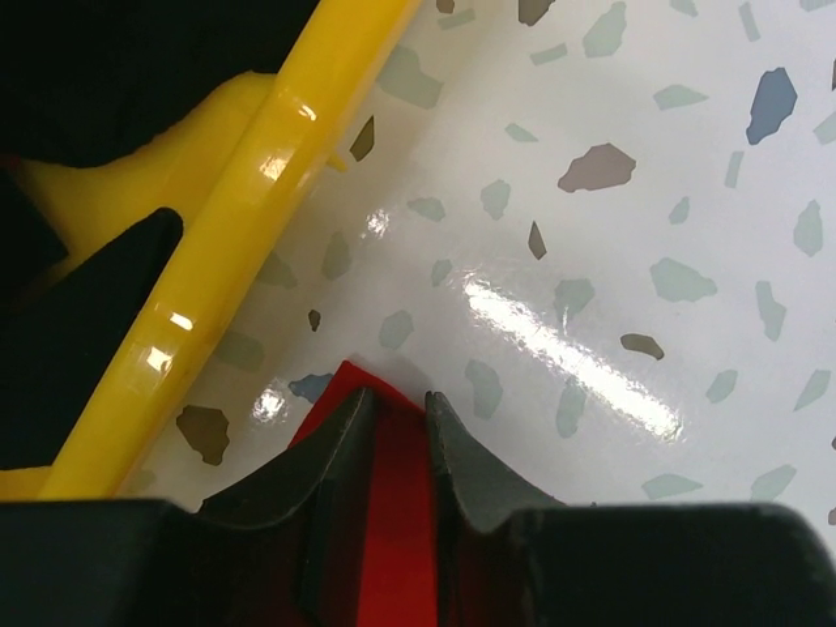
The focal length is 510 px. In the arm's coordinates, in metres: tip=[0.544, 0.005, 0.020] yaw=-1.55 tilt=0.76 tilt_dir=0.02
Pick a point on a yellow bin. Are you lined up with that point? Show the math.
Yellow bin: pixel (237, 166)
Going straight down, the gripper lands at: (398, 399)
Error right in the image ~ -0.024 m
Error up in the image ~ 0.055 m
Image right, in the arm's axes = (cos(yaw), sin(yaw)) = (cos(-1.55), sin(-1.55)) = (0.021, -1.000)
Image up, in the arm's axes = (-sin(yaw), cos(yaw)) = (1.000, 0.021)
Move = error right * image right + error up * image up = -0.024 * (0.021, -1.000) + 0.055 * (1.000, 0.021) = (0.054, 0.025) m
Goal = tip + move = (0.544, 0.005) + (0.054, 0.025) = (0.598, 0.030) m
Length of the move = sqrt(0.054**2 + 0.025**2) = 0.060 m
Lined up (within 0.02 m)? 0.060 >= 0.02, so no
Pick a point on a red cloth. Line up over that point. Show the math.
Red cloth: pixel (399, 588)
Going straight down, the gripper lands at: (398, 399)
Error right in the image ~ 0.000 m
Error up in the image ~ -0.061 m
Image right, in the arm's axes = (cos(yaw), sin(yaw)) = (cos(-1.55), sin(-1.55)) = (0.021, -1.000)
Image up, in the arm's axes = (-sin(yaw), cos(yaw)) = (1.000, 0.021)
Move = error right * image right + error up * image up = 0.000 * (0.021, -1.000) + (-0.061) * (1.000, 0.021) = (-0.061, -0.001) m
Goal = tip + move = (0.544, 0.005) + (-0.061, -0.001) = (0.483, 0.004) m
Length of the move = sqrt((-0.061)**2 + (-0.001)**2) = 0.061 m
Lined up before moving (within 0.02 m)? 0.061 >= 0.02, so no
